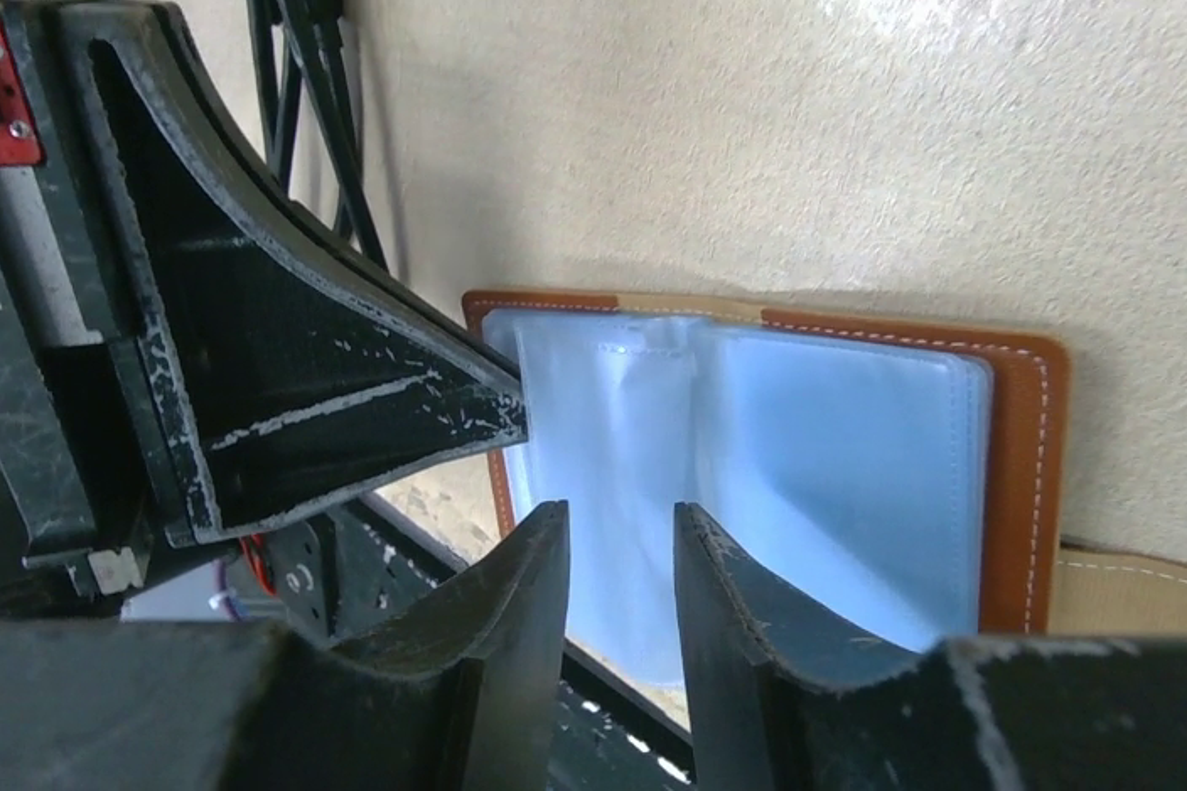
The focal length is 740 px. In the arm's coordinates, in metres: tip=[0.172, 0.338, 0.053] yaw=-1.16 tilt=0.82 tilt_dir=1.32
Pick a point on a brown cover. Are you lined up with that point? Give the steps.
Brown cover: pixel (1027, 360)
Where the gripper would land if it went straight down: (711, 471)
Gap right in the image ~ 0.062 m
Gap up in the image ~ 0.040 m
Image right, in the arm's axes = (cos(yaw), sin(yaw)) = (cos(-1.16), sin(-1.16)) = (0.399, -0.917)
Image up, in the arm's axes = (-sin(yaw), cos(yaw)) = (0.917, 0.399)
Move = gap right * image right + gap up * image up = 0.062 * (0.399, -0.917) + 0.040 * (0.917, 0.399) = (0.061, -0.041) m
New position = tip + move = (0.172, 0.338) + (0.061, -0.041) = (0.233, 0.297) m
Distance to move = sqrt(0.061**2 + (-0.041)**2) = 0.073 m
Lined up (within 0.02 m)? 0.073 >= 0.02, so no
